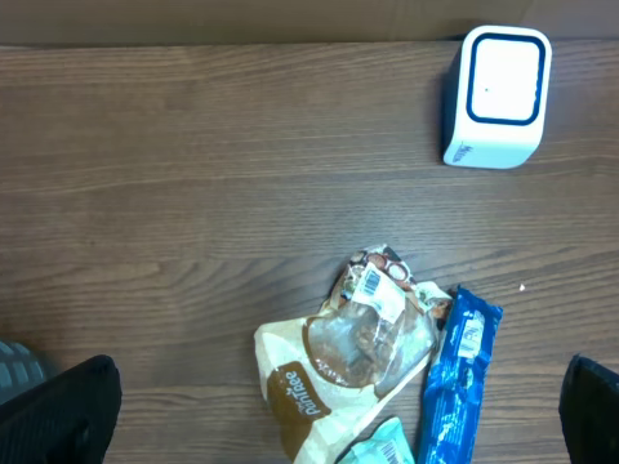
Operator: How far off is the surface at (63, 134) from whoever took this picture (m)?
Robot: ~0.480 m.
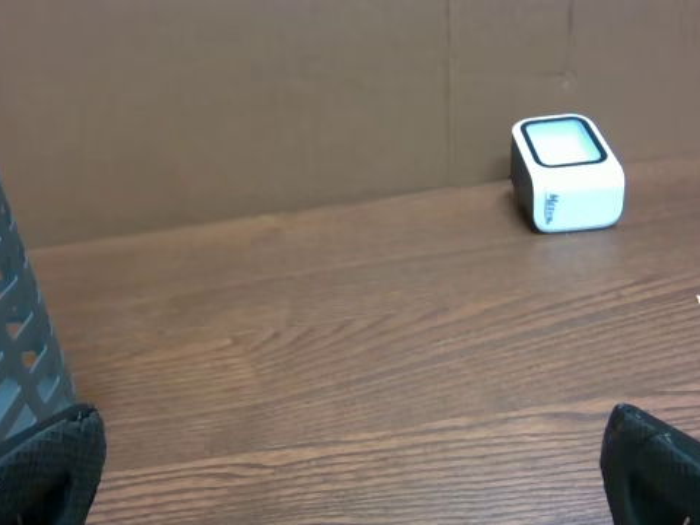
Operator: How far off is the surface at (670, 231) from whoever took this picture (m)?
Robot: ~0.474 m.
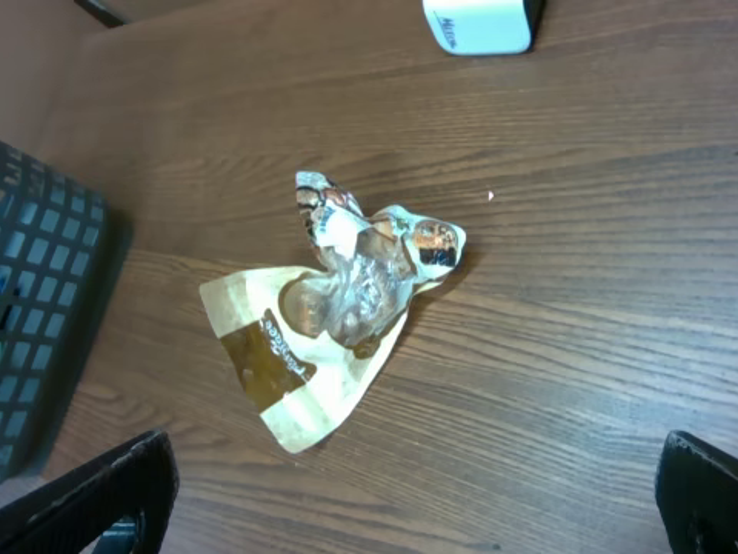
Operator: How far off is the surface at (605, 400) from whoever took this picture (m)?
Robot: ~0.304 m.
